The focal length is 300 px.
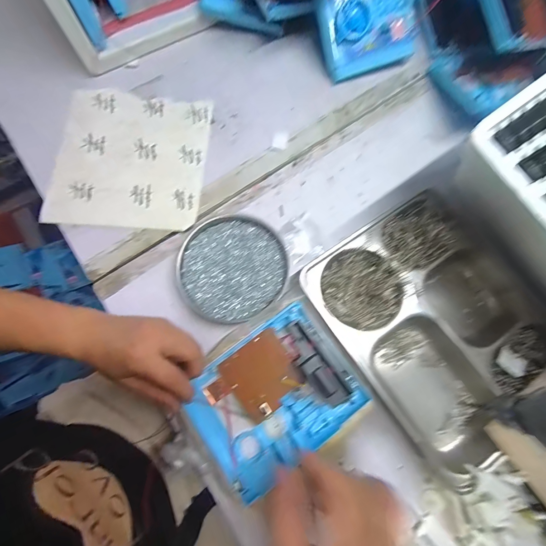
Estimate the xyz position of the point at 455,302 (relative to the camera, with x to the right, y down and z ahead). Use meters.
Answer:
(0.241, 0.039, 0.400)

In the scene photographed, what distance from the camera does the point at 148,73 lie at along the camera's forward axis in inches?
18.52

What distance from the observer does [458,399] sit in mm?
358

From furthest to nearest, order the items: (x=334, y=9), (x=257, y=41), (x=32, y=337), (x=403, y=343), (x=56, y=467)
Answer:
(x=257, y=41) > (x=334, y=9) > (x=403, y=343) > (x=32, y=337) > (x=56, y=467)

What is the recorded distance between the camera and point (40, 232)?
117.1 centimetres

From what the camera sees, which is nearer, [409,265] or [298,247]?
[409,265]

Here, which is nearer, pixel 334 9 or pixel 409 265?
pixel 409 265

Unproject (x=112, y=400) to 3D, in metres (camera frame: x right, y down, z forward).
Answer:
(-0.216, 0.172, 0.407)

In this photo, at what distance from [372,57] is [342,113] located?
93 mm

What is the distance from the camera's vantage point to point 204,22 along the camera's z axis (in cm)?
48.3

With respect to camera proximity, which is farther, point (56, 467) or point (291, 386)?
point (291, 386)

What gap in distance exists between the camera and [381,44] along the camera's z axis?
0.445 m

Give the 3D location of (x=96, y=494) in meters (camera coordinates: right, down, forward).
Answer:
(-0.141, 0.176, 0.241)

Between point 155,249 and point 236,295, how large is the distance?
125mm

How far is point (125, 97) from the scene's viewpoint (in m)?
0.455

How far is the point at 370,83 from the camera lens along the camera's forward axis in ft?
1.537

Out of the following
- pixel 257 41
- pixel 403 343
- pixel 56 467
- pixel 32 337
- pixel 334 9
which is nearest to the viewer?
pixel 56 467

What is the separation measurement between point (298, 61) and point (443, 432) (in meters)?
0.551

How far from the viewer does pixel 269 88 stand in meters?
0.468

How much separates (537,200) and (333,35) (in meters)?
0.363

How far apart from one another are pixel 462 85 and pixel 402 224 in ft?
0.890

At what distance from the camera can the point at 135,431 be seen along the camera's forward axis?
1.262 feet

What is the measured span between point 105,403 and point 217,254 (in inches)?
9.86
